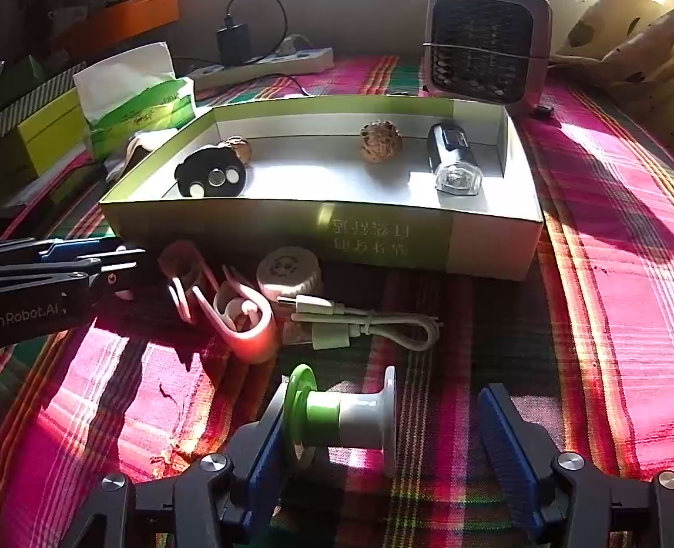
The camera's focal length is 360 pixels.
### From the camera, how far is the spot at pixel 553,445? Answer in cm. Round it. Just the number.
7

### Figure out whether the spot at pixel 222,466 or the green-and-white spool located at 341,413 is nearer the camera.
spot at pixel 222,466

### What's the depth of the spot at pixel 427,528 in this frame? Answer in cm. Round it. Just the number.
9

### What is the true 3D distance from the spot at pixel 553,445 to the green-and-white spool located at 341,413? Answer in cm. Round it. Just the number.
6

### I'd like to know how much farther the spot at pixel 391,198 is than the spot at pixel 552,311 from where the camera is. Answer in cm. Round it. Just the number.
7

### Where along the depth axis is the spot at pixel 110,505, counting from the camera? Answer in cm. Round it. Just the number.
6

### 10 centimetres — is the spot at pixel 401,273 closer than that to the camera? Yes or no?
No

